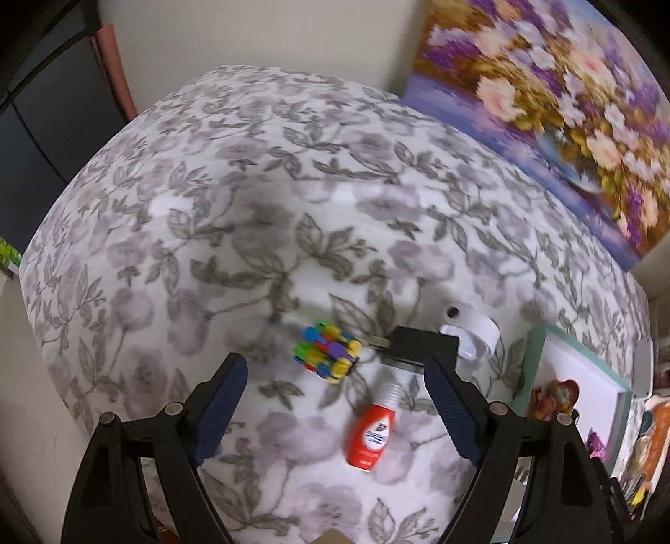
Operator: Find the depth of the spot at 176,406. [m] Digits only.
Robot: 0.069
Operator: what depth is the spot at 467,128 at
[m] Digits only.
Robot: 0.329
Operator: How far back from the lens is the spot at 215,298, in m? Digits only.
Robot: 0.215
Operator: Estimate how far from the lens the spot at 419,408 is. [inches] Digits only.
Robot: 7.5
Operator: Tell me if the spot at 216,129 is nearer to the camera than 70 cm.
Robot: yes
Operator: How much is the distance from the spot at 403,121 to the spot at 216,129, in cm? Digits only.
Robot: 28.9
